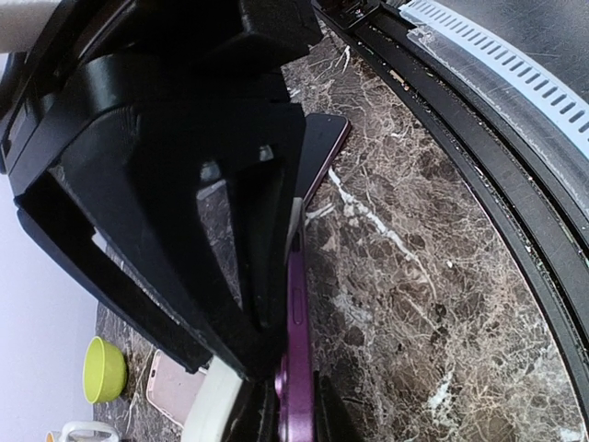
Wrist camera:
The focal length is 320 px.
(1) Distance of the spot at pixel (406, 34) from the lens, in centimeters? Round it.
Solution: 31
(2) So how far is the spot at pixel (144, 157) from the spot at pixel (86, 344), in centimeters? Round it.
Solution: 72
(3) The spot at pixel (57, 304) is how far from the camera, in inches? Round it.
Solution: 22
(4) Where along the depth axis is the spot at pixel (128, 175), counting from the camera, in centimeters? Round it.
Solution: 4
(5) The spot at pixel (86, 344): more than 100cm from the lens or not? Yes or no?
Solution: no
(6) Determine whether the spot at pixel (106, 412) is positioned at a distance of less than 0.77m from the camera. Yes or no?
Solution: yes
